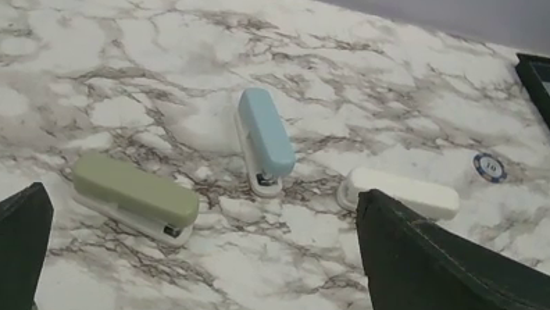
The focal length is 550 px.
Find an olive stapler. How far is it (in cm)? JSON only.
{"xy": [135, 199], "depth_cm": 42.6}
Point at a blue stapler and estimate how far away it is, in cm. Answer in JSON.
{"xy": [264, 141], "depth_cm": 48.5}
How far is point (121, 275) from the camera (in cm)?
42.2
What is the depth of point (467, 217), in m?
0.555
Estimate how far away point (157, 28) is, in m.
0.608
